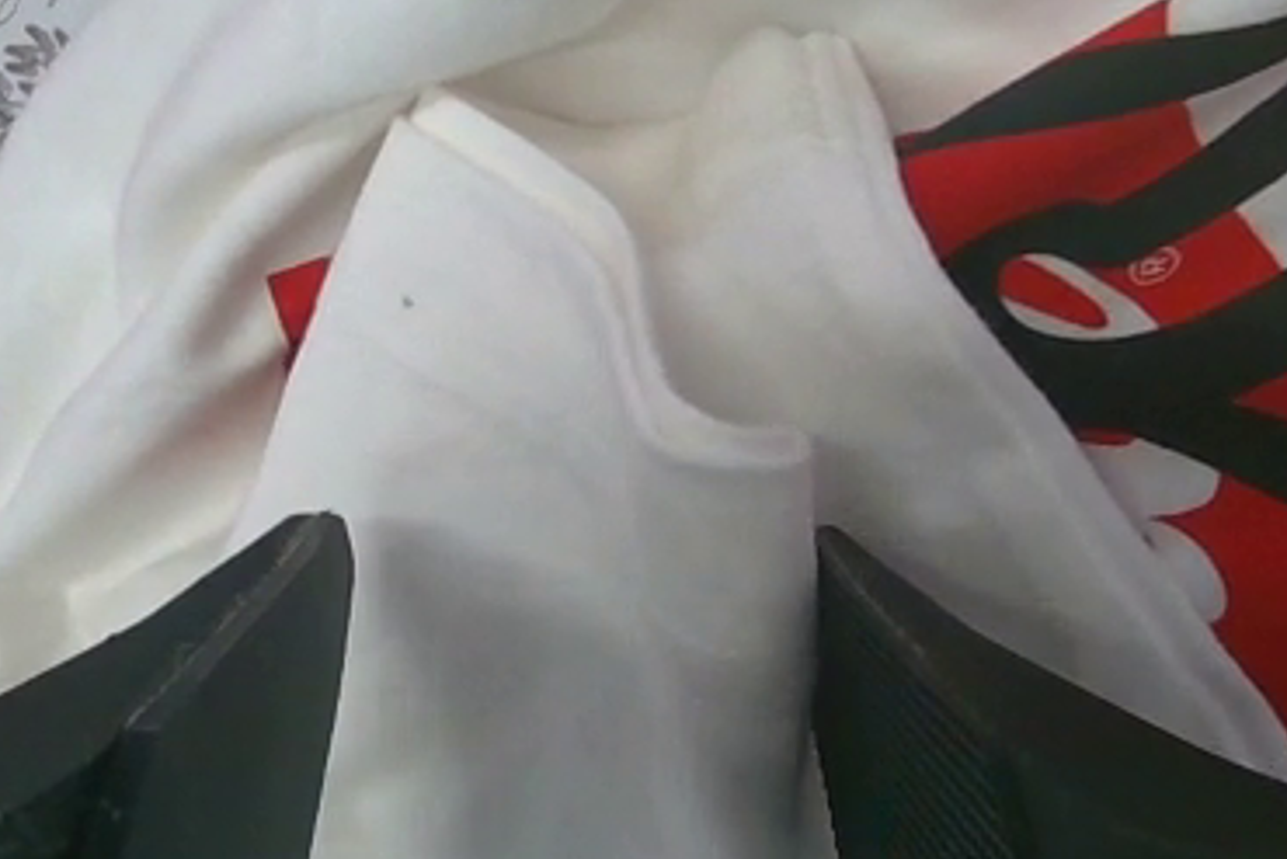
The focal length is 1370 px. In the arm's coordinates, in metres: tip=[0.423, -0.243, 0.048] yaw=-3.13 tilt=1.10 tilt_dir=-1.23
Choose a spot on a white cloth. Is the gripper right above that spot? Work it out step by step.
White cloth: pixel (568, 342)
Going straight down, the gripper lands at: (569, 556)
Offset right in the picture ~ 0.002 m
Offset up in the picture ~ 0.023 m
Picture right, in the arm's axes = (cos(yaw), sin(yaw)) = (cos(-3.13), sin(-3.13)) = (-1.000, -0.012)
Picture up, in the arm's axes = (-sin(yaw), cos(yaw)) = (0.012, -1.000)
Move = offset right * picture right + offset up * picture up = 0.002 * (-1.000, -0.012) + 0.023 * (0.012, -1.000) = (-0.002, -0.023) m
Target = tip + move = (0.423, -0.243) + (-0.002, -0.023) = (0.421, -0.266) m
Length of the move = sqrt((-0.002)**2 + (-0.023)**2) = 0.023 m
Lined up (within 0.02 m)? 0.023 >= 0.02, so no
